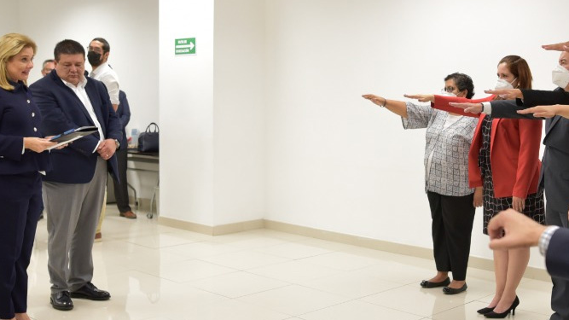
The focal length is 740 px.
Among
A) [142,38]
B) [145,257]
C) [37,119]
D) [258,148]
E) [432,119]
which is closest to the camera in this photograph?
[37,119]

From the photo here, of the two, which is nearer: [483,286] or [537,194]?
[537,194]

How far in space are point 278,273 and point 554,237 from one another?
509 centimetres

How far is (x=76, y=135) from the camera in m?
4.92

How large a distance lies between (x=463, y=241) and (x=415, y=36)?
7.43ft

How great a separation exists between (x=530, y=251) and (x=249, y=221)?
12.2 feet

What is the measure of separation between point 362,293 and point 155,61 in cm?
562

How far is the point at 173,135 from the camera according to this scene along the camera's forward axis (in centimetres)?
862

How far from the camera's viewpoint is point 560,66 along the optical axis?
15.6 ft

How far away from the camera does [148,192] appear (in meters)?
10.1

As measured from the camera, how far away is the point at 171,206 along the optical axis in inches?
343

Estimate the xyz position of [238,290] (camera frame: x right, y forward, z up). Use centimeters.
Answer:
(-36, 587, -103)

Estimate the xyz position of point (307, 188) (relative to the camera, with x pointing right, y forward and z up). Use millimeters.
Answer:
(260, 8153, -310)

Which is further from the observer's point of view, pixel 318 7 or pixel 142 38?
pixel 142 38

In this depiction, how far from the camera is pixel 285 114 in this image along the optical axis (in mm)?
8355

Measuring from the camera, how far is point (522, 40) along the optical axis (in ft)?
20.2

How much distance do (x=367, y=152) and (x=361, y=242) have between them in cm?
94

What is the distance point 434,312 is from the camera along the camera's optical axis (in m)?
5.19

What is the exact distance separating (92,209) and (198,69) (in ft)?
10.0

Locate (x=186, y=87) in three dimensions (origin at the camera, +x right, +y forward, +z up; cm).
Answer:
(-109, 842, 81)

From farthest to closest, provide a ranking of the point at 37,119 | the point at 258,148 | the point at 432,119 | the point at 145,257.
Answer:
1. the point at 258,148
2. the point at 145,257
3. the point at 432,119
4. the point at 37,119

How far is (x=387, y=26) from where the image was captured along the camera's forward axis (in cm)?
724

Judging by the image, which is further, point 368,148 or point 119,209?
point 119,209
